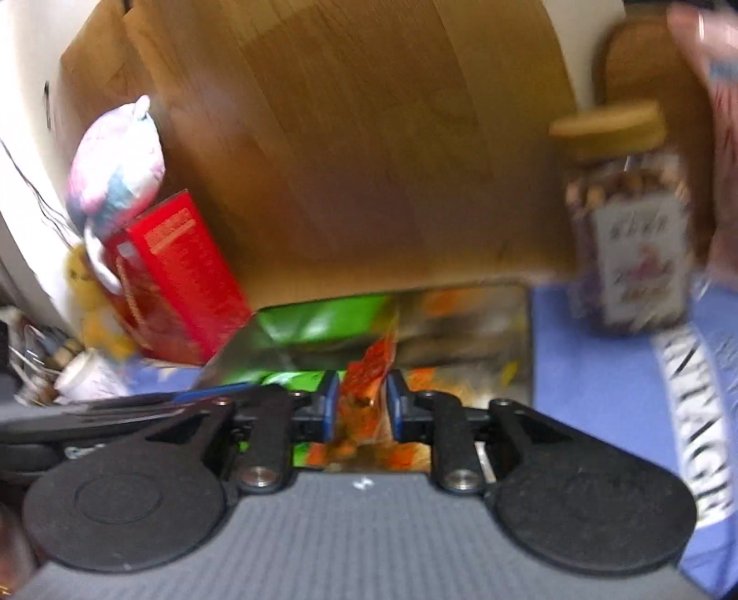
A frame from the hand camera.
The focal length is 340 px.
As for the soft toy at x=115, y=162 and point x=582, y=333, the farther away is the soft toy at x=115, y=162.
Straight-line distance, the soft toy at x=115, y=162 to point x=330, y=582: 38.6 cm.
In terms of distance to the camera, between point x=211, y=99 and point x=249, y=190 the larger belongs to point x=249, y=190.
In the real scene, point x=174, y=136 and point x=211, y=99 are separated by 8.3 cm, point to point.
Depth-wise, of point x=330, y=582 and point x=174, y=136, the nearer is point x=330, y=582.
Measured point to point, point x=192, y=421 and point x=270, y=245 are 34.7 cm apart.
